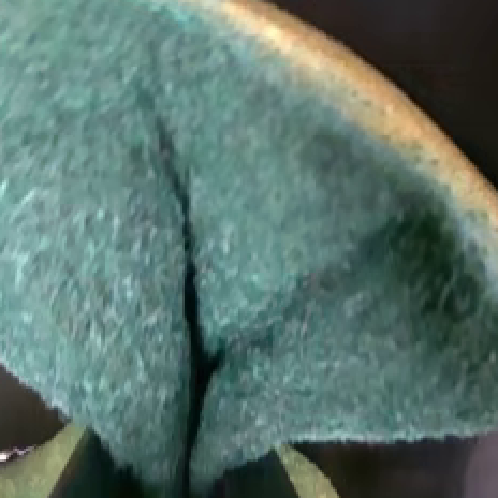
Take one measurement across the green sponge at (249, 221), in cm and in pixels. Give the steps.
Actual size: about 5.8 cm
Opposite edges: (29, 383), (410, 104)
Apparent size = sqrt((410 - 29)^2 + (383 - 104)^2) = 472 px
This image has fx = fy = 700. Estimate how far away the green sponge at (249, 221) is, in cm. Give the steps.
Distance = focal length * actual size / apparent size = 700 * 5.8 / 472 = 8.6 cm
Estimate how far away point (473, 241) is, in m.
0.083
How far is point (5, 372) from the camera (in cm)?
10.9
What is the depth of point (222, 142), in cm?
7.9
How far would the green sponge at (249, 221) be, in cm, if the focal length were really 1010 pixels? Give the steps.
Distance = focal length * actual size / apparent size = 1010 * 5.8 / 472 = 12.4 cm
